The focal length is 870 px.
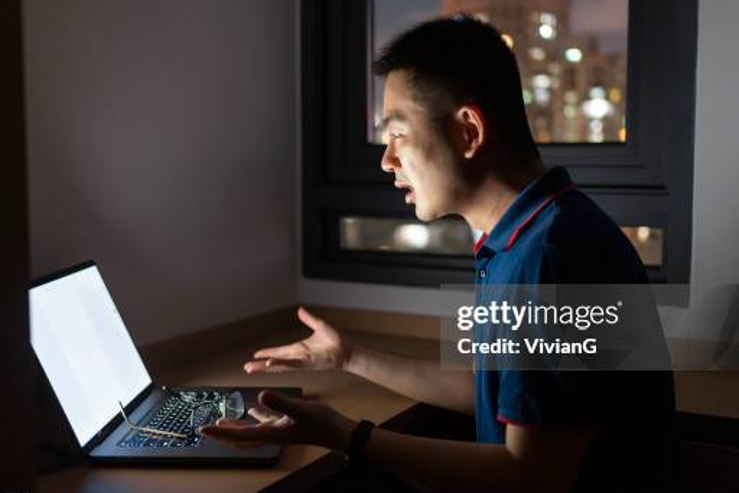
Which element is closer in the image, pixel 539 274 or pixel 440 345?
pixel 539 274

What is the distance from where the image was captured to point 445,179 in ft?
4.56

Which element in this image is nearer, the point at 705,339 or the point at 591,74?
the point at 705,339

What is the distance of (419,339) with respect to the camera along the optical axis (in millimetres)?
2288

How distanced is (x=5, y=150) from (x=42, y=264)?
984mm

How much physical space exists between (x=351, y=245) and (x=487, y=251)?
1.11m

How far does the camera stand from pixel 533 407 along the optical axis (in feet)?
3.68

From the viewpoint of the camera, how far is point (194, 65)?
2.05 metres

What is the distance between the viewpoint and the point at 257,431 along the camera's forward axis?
1.16 metres

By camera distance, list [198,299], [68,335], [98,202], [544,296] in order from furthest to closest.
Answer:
[198,299]
[98,202]
[68,335]
[544,296]

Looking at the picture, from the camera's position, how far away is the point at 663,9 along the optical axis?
80.0 inches

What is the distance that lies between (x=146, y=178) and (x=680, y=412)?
1209 millimetres

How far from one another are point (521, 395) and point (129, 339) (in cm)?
84

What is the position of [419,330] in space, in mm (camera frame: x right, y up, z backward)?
(133, -225, -2323)

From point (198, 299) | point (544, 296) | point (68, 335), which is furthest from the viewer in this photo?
point (198, 299)

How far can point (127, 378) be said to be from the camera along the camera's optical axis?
157 centimetres

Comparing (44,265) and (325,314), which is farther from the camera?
(325,314)

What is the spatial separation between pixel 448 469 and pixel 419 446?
5 cm

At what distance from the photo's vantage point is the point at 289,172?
2453 millimetres

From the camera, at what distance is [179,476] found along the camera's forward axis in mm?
1257

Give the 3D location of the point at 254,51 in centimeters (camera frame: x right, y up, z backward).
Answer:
(-30, 51, -227)

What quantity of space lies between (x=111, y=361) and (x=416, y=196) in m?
0.61

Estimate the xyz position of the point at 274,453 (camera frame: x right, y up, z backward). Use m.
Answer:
(-0.14, -0.31, -1.30)
